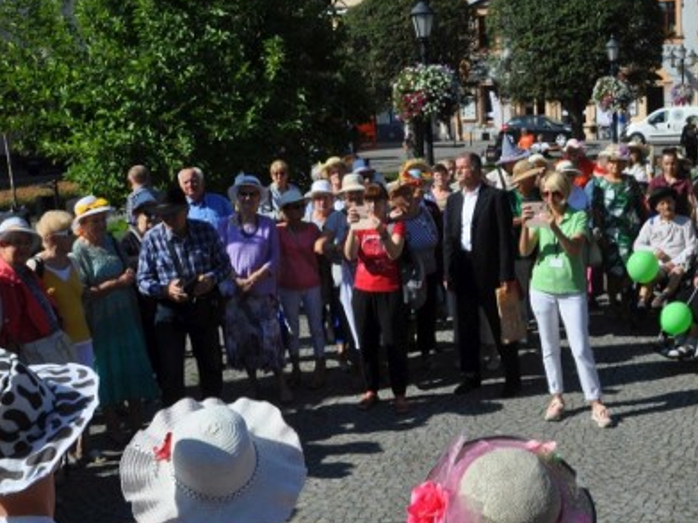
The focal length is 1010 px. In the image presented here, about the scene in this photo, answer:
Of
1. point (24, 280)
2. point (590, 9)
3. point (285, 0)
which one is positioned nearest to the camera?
point (24, 280)

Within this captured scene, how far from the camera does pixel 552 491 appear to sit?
1.97 m

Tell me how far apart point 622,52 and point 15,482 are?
4528 centimetres

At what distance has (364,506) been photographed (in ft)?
20.5

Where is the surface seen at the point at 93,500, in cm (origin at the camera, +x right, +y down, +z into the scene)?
(-164, 156, 672)

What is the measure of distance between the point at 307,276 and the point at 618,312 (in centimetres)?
405

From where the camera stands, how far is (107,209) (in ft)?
25.8

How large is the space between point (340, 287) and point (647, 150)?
825 centimetres

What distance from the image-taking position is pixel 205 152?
13109 mm

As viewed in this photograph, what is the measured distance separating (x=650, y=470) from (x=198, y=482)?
4732 millimetres

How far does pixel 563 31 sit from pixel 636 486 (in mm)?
40773

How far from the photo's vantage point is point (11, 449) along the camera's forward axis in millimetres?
2341

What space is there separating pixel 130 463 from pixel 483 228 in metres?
5.71

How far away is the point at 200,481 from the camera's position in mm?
2439

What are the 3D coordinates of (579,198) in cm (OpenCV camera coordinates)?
(183, -50, 783)

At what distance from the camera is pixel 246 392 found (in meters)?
8.90

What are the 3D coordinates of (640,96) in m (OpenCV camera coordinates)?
(13.96, -7.91, 47.29)

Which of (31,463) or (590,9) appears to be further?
(590,9)

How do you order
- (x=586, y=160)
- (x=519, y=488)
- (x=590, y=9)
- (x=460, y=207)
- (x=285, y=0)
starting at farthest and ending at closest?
1. (x=590, y=9)
2. (x=285, y=0)
3. (x=586, y=160)
4. (x=460, y=207)
5. (x=519, y=488)

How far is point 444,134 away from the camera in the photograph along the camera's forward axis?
56824mm

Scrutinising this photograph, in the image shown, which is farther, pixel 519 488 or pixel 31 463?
pixel 31 463

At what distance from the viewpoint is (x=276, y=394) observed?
8.84 m
